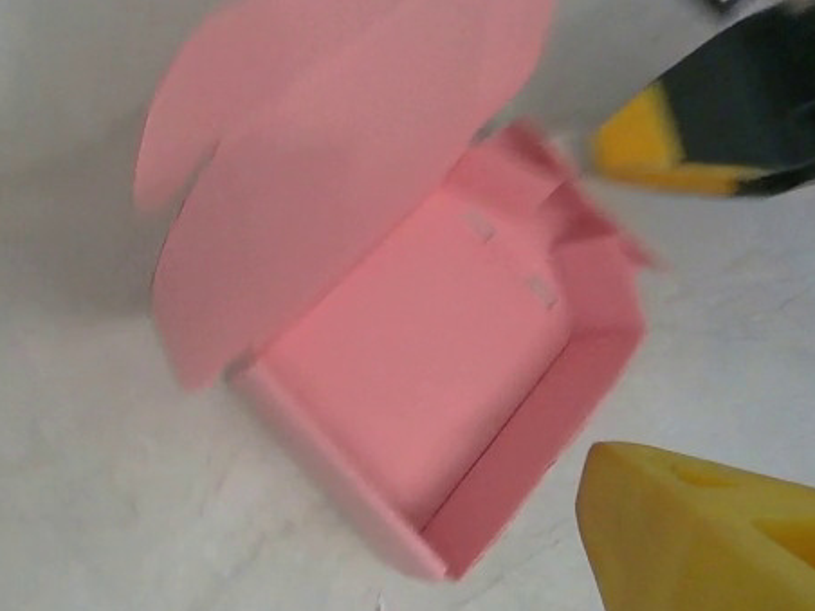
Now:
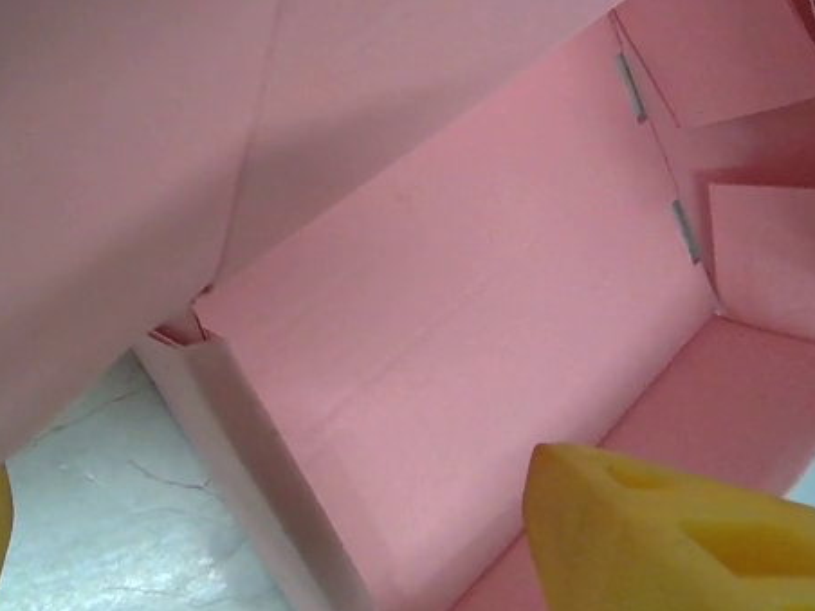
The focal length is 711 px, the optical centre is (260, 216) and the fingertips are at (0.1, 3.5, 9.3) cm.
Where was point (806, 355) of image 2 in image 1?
[625, 341]
